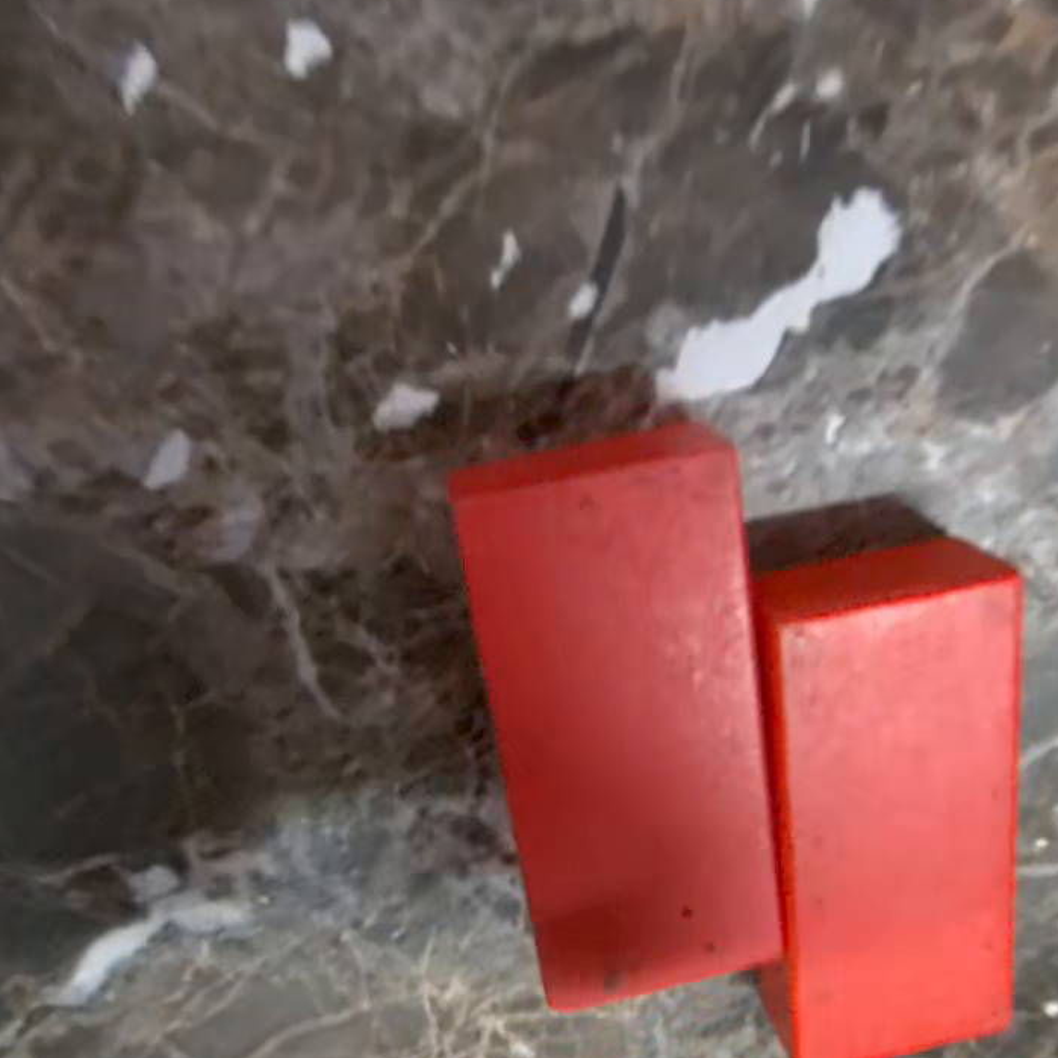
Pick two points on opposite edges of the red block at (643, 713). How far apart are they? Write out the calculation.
Physical span ~ 2.9 cm
Edges: (497, 740), (757, 693)
Span in the image = sqrt((757 - 497)**2 + (740 - 693)**2) = 264 px
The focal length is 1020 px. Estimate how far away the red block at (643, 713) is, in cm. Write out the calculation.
Depth = focal length * physical span / span in the image = 1020 * 2.9 / 264 = 11.2 cm
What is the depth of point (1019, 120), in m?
0.111
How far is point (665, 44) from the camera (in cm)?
10.4
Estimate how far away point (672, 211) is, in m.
0.109
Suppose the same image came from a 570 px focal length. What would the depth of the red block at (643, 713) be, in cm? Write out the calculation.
Depth = focal length * physical span / span in the image = 570 * 2.9 / 264 = 6.3 cm
